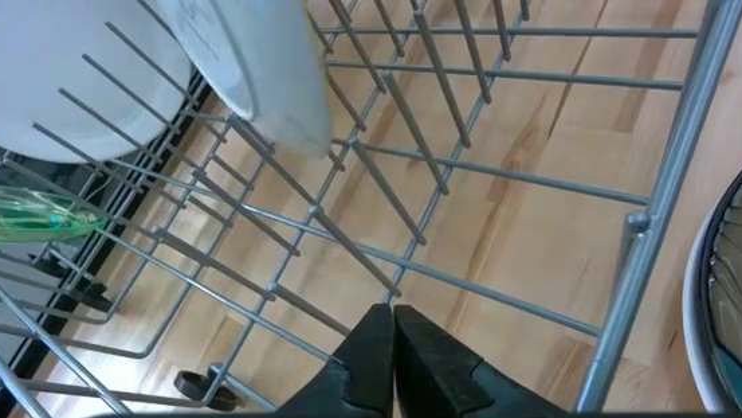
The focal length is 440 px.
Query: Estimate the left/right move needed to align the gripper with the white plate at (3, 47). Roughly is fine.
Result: left: 285 millimetres
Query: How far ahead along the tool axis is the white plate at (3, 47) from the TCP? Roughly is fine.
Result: 271 millimetres
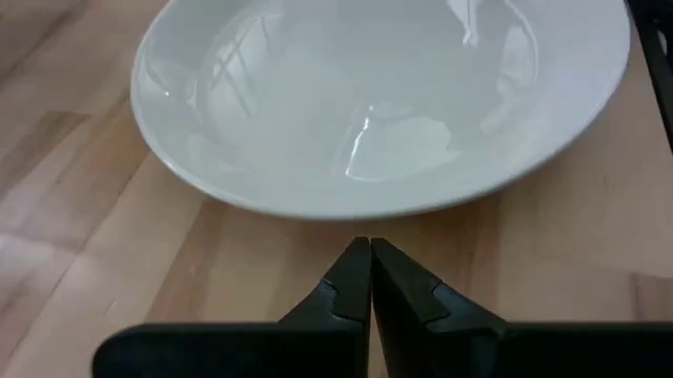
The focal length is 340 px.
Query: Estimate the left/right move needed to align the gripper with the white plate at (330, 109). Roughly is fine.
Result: left: 15 millimetres
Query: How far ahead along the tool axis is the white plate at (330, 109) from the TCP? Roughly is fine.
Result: 74 millimetres
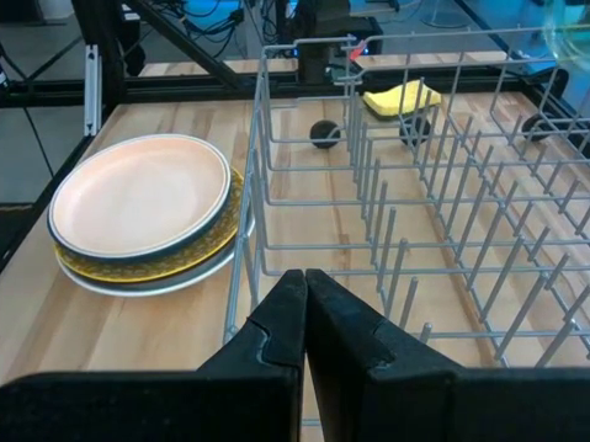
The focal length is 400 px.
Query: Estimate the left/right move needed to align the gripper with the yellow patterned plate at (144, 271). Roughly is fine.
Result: left: 136 millimetres
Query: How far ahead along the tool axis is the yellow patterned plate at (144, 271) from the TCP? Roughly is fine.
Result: 236 millimetres
